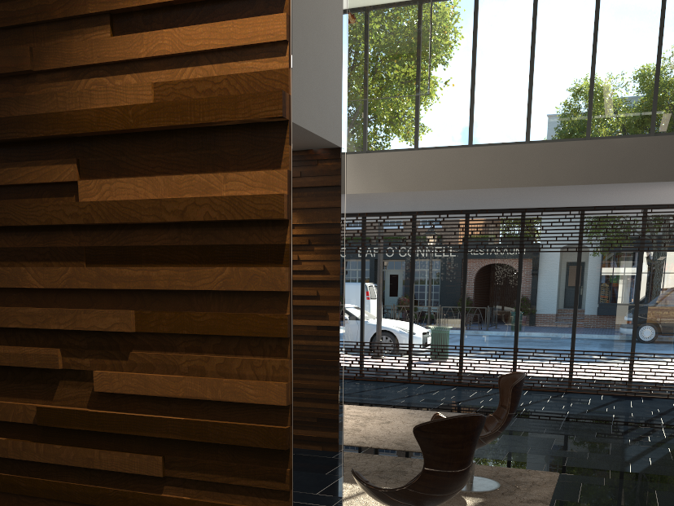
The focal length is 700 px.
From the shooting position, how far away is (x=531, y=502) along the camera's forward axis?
494cm

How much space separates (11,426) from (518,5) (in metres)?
11.1

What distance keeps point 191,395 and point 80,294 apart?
14.7 inches

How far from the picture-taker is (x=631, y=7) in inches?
429

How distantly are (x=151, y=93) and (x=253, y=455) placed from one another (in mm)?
783

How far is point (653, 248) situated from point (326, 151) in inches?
394

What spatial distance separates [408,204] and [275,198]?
9589 mm

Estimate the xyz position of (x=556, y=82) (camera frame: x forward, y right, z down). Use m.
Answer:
(11.20, 3.23, -2.42)

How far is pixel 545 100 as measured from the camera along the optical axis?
11243 mm

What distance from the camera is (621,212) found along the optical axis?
10721mm

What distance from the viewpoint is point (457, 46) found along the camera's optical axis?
464 inches

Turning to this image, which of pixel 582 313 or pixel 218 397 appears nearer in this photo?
pixel 218 397

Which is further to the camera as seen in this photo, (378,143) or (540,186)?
(378,143)

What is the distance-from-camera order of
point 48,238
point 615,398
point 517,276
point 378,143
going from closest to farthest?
1. point 48,238
2. point 615,398
3. point 517,276
4. point 378,143

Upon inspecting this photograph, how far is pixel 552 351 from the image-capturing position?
10.9m

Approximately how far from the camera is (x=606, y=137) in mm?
10863

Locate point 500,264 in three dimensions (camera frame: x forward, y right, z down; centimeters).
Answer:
(1132, 257, 19)

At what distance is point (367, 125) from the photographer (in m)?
12.3

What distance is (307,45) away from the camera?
5.13 ft

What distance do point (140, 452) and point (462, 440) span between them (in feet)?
7.55

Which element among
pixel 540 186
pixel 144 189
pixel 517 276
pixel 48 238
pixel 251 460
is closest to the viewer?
pixel 251 460

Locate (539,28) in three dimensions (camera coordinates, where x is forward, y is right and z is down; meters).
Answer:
(11.35, 2.97, -3.19)
